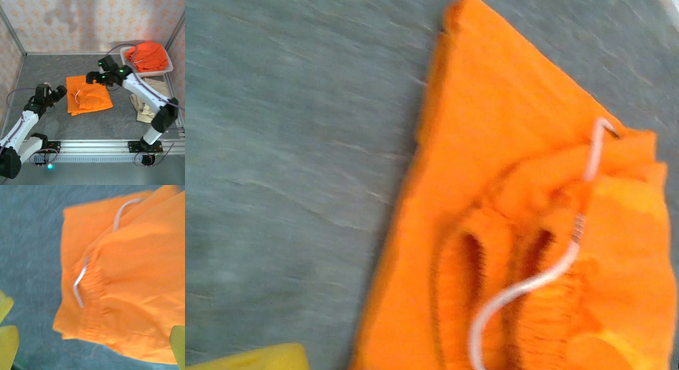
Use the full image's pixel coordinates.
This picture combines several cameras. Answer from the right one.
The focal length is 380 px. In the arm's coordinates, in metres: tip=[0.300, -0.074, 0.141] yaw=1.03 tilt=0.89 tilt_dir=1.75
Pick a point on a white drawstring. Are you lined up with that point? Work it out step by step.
White drawstring: pixel (522, 289)
Where the gripper would land if lowered straight down: (320, 299)
Gap right in the image ≈ 0.094 m
Gap up in the image ≈ 0.001 m
Image right, in the arm's axes = (cos(yaw), sin(yaw)) = (cos(1.03), sin(1.03)) = (0.515, 0.857)
Image up, in the arm's axes = (-sin(yaw), cos(yaw)) = (-0.857, 0.515)
Move = gap right × image right + gap up × image up = 0.094 × (0.515, 0.857) + 0.001 × (-0.857, 0.515) = (0.048, 0.081) m
Target = tip + move = (0.300, -0.074) + (0.048, 0.081) = (0.348, 0.007) m
Distance to move = √(0.048² + 0.081²) = 0.094 m
Lined up (within 0.02 m)? 0.094 ≥ 0.02, so no
